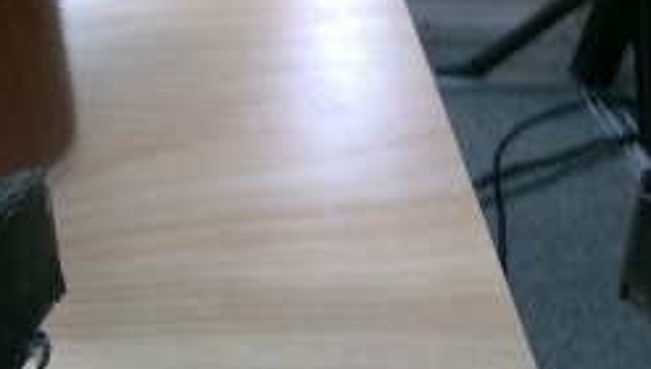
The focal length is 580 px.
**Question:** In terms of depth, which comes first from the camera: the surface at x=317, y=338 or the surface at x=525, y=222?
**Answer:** the surface at x=317, y=338

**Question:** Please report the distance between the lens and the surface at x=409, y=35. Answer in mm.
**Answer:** 272 mm

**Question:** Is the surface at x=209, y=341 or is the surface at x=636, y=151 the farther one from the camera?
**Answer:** the surface at x=636, y=151

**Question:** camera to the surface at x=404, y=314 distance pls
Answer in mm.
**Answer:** 155 mm

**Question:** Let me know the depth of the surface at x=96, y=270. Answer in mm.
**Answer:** 162 mm

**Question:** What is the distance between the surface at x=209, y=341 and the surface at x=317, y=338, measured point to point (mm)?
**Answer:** 28 mm

